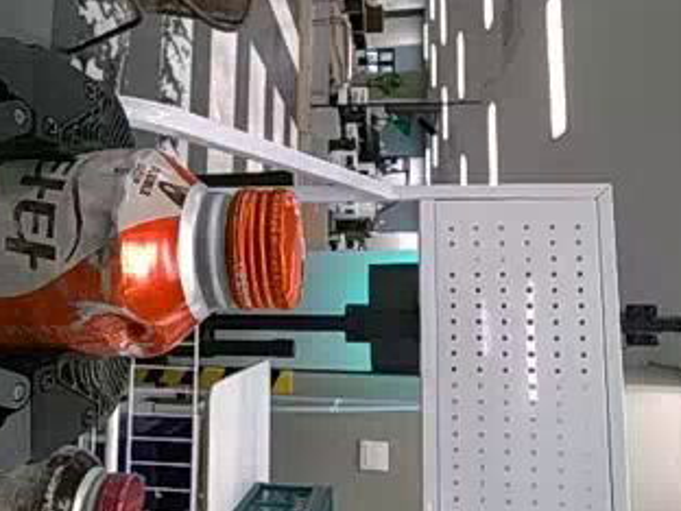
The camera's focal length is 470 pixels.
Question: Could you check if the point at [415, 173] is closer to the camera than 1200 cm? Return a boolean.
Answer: True

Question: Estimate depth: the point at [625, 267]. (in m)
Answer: Somewhere near 2.899 m.

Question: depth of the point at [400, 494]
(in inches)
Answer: I'd estimate 80.3 in.

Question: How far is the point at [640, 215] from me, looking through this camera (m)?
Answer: The depth is 2.769 m.

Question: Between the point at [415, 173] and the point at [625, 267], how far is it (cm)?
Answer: Looks like 514.9 cm.

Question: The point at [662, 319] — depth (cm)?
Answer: It's 130.1 cm away.

